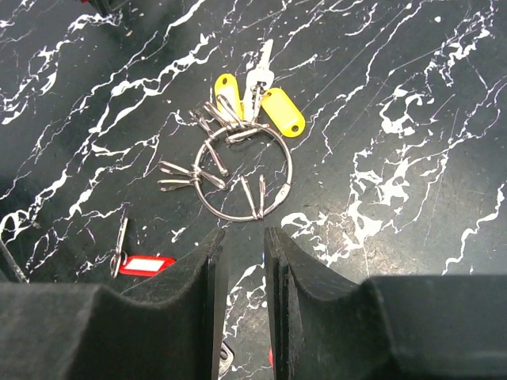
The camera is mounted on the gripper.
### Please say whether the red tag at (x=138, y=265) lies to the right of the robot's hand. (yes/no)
No

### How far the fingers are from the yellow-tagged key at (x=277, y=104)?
15.0cm

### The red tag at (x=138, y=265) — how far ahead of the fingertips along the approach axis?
3.3cm

